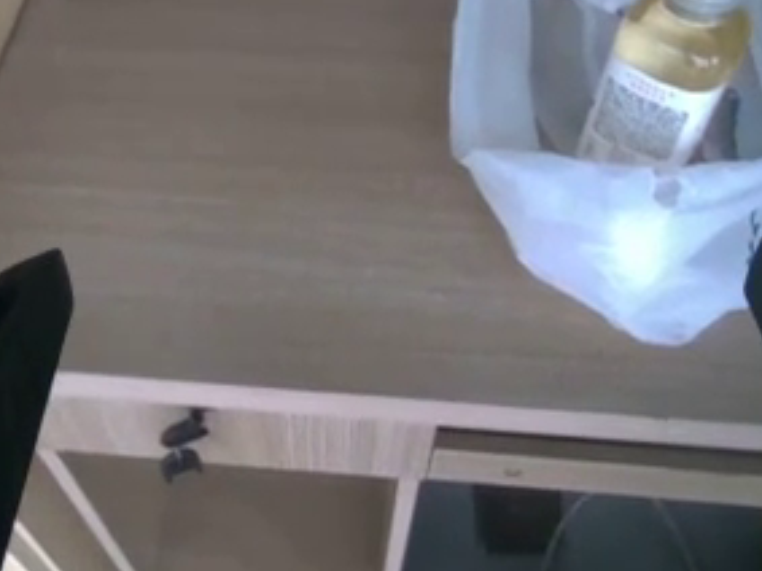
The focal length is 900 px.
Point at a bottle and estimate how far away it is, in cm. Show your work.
Pixel: (679, 49)
Endpoints: (621, 30), (727, 83)
Apparent span = sqrt((727 - 621)**2 + (83 - 30)**2) = 119 px
Actual span ~ 5.9 cm
Depth = focal length * actual span / apparent span = 900 * 5.9 / 119 = 44.6 cm
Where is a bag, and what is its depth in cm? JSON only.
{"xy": [636, 238], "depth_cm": 43.7}
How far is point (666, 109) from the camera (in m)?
0.464
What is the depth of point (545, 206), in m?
0.461
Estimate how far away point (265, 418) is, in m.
0.557
